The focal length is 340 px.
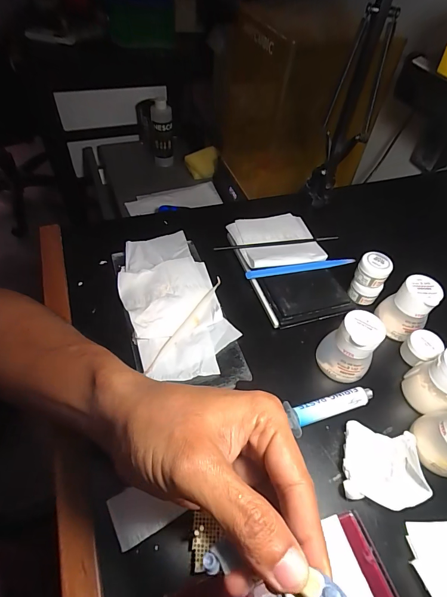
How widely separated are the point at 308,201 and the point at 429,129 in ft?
1.045

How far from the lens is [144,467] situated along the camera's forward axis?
162mm

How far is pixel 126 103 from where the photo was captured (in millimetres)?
978

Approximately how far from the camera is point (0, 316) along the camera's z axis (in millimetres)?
277

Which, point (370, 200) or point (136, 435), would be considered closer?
point (136, 435)

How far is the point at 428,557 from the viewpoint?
0.810 feet

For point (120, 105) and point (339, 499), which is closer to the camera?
point (339, 499)

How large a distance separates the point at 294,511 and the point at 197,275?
27.2cm

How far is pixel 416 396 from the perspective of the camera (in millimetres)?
320

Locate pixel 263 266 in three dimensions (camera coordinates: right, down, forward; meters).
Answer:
(0.046, -0.036, 0.392)

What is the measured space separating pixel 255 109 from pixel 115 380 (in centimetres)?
105.0

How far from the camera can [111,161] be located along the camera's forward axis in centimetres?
100.6

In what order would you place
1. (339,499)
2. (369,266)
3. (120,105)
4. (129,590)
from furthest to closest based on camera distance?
(120,105)
(369,266)
(339,499)
(129,590)

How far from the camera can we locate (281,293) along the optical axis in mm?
379

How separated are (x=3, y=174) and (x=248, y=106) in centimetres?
126.7

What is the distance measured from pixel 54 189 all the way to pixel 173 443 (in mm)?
1813

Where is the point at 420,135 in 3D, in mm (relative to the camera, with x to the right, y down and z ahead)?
(378, -311, 653)

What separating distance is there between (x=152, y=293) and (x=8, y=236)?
1596mm

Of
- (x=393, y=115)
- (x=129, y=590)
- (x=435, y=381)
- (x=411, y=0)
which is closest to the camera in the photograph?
(x=129, y=590)

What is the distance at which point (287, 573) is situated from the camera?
135mm

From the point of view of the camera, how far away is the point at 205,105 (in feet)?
3.577

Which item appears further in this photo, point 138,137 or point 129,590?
point 138,137

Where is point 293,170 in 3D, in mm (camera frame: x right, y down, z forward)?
(148, -269, 715)
